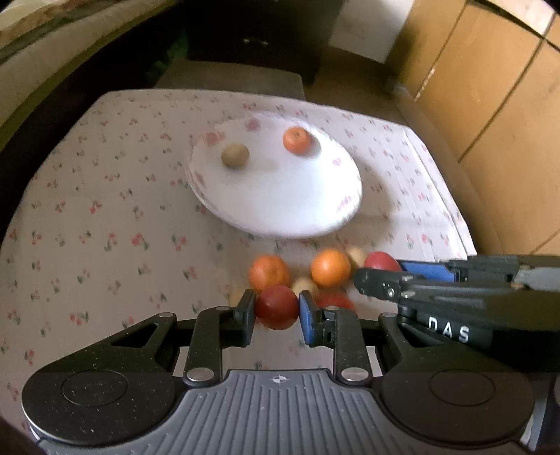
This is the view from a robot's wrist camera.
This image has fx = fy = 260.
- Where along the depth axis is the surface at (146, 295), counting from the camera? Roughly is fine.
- About 19 centimeters.
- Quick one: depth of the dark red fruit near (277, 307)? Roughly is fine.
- About 14 centimeters.
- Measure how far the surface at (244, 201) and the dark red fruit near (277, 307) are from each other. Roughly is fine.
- About 15 centimeters.
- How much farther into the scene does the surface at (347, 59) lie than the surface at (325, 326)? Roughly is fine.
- About 106 centimeters.
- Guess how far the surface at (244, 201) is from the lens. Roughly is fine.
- About 26 centimeters.
